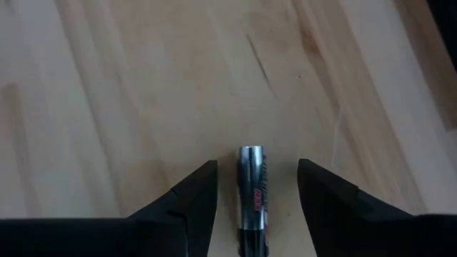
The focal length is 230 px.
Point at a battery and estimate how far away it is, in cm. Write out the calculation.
Pixel: (251, 167)
Edge pixels: (238, 201), (266, 201)
Size in pixels = 266 − 238 = 28 px
Real size ≈ 1.3 cm
Distance = focal length × real size ÷ size in pixels = 230 × 1.3 ÷ 28 = 10.7 cm
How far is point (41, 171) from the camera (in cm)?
11.2
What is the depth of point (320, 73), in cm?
11.7
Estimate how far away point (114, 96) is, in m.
0.115
